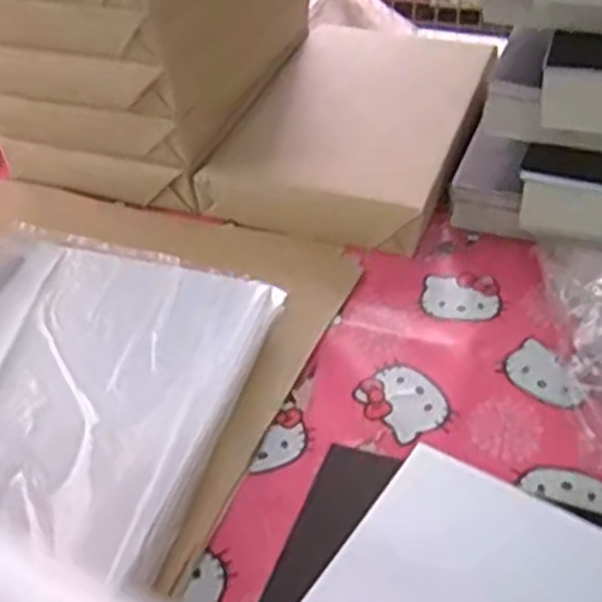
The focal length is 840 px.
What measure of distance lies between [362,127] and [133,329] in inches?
14.10

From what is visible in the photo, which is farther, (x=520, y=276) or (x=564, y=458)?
(x=520, y=276)

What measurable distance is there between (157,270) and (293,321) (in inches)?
5.75

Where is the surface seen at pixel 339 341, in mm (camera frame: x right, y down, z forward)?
(37, 38, 802)

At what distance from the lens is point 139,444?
677mm

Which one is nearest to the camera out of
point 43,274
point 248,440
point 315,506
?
point 315,506

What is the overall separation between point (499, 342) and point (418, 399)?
10.7cm

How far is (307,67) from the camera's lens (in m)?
1.06

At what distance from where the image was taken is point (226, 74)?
0.89m

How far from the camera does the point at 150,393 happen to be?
2.396 ft

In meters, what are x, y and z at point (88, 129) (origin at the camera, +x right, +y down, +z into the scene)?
(-0.241, -0.195, 0.956)

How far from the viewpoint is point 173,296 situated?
0.82m

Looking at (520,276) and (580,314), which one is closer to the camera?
(580,314)

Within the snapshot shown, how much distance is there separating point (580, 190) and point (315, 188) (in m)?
0.27

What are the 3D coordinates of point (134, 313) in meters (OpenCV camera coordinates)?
(-0.157, 0.011, 0.802)

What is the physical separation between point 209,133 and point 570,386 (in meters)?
0.47

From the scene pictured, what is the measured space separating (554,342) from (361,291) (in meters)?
0.20

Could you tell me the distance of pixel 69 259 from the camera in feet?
2.80

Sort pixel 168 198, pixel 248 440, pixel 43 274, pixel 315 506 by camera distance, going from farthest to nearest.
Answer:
pixel 168 198, pixel 43 274, pixel 248 440, pixel 315 506

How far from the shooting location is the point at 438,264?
880 mm

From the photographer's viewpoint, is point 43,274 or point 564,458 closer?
point 564,458

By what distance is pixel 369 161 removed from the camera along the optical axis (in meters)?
0.91

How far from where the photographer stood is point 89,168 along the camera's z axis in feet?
3.24
